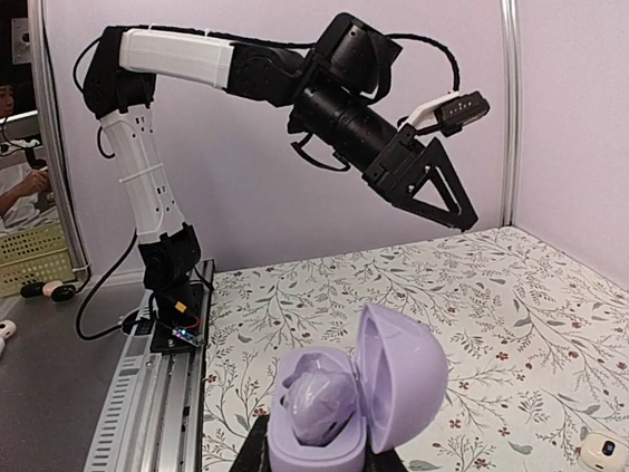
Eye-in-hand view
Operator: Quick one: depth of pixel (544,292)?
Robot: 56.2 cm
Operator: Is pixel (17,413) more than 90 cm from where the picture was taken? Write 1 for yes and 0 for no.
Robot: 0
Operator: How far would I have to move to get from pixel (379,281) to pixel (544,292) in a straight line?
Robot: 29.5 cm
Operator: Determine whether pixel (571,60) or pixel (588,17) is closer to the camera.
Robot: pixel (588,17)
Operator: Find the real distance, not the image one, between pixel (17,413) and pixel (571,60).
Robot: 111.2 cm
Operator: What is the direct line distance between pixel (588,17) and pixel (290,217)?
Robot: 73.9 cm
